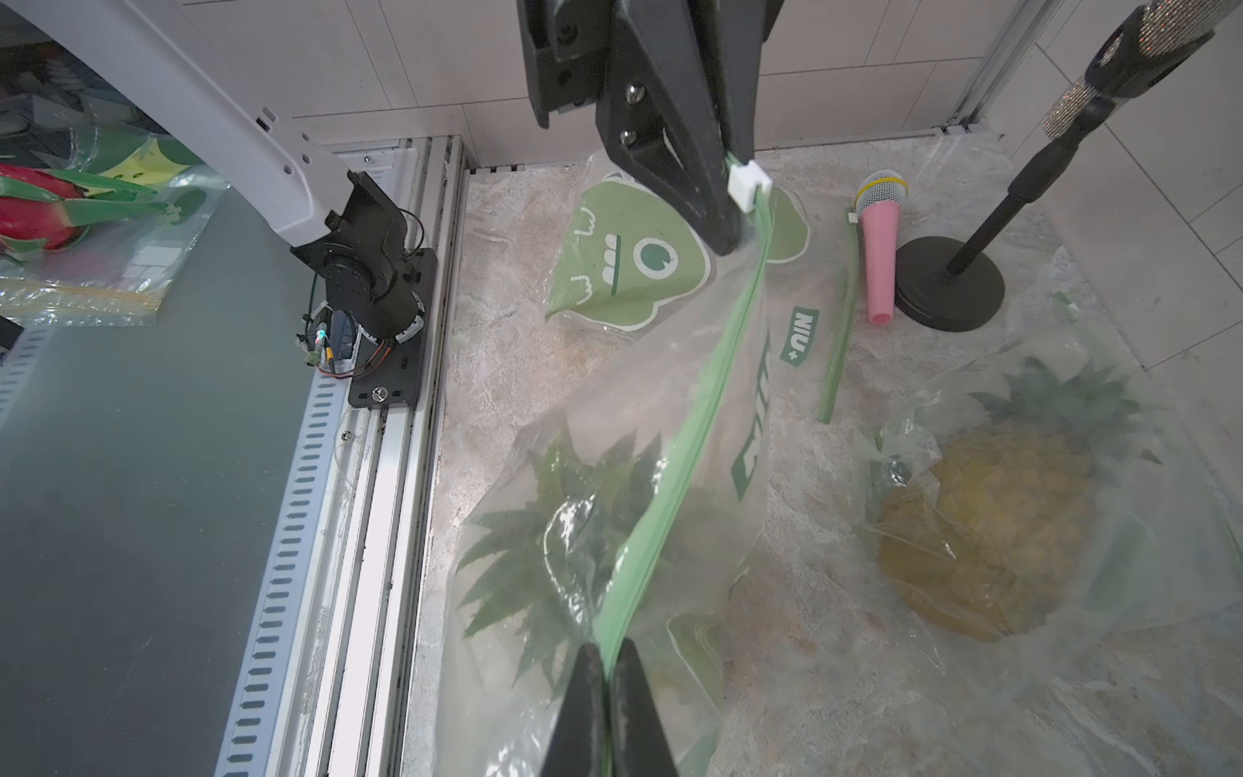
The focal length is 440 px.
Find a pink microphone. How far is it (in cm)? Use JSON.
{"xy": [882, 192], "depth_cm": 49.0}
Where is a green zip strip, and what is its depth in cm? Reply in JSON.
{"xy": [852, 260], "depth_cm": 50.2}
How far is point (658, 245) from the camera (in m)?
0.433
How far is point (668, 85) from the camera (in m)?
0.143
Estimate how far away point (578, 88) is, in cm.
17.6
